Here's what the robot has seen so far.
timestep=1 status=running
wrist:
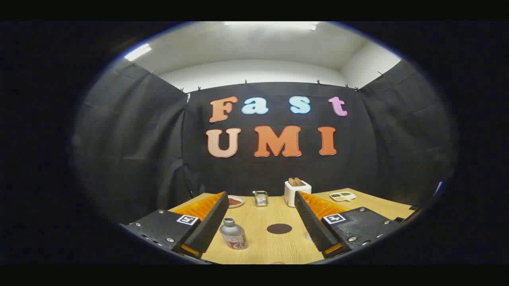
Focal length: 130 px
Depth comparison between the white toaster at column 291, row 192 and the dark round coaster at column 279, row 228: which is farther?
white toaster

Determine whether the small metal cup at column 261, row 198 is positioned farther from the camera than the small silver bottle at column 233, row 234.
Yes

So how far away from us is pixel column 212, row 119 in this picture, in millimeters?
1089

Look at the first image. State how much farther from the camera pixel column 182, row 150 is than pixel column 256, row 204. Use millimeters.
326

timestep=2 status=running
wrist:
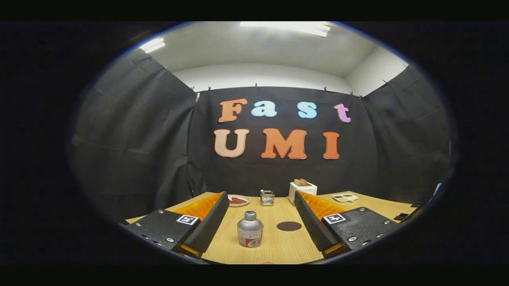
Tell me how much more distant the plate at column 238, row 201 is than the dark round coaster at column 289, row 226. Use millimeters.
329

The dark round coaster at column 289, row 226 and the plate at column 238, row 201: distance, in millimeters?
423

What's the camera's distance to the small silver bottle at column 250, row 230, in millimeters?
296

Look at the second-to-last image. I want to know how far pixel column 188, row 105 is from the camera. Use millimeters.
1142

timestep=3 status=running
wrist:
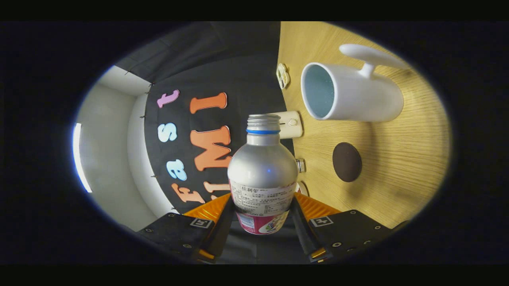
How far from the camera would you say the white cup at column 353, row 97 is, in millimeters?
91

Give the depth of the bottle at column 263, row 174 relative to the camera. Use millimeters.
95

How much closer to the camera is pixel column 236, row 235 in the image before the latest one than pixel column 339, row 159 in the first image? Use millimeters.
527

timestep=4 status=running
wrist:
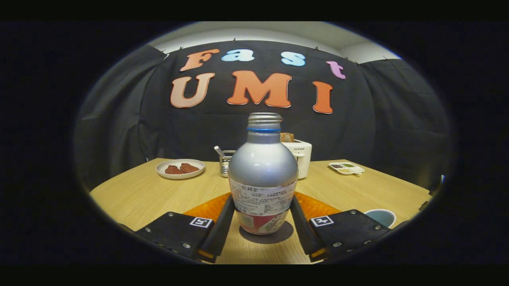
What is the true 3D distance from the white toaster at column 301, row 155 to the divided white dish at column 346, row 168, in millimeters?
283

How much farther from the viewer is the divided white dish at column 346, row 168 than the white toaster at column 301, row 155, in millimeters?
71

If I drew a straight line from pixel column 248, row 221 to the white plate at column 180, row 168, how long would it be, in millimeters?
471

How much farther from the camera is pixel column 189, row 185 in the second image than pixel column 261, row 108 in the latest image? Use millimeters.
321

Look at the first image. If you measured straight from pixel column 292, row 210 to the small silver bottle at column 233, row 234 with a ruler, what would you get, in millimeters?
480

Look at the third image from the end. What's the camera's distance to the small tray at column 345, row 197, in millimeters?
726

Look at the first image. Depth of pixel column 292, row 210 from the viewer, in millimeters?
658

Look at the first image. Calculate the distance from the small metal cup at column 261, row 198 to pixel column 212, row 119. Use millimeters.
853

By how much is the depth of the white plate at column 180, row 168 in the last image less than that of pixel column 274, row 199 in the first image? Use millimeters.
409

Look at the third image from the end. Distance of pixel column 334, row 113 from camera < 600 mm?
No

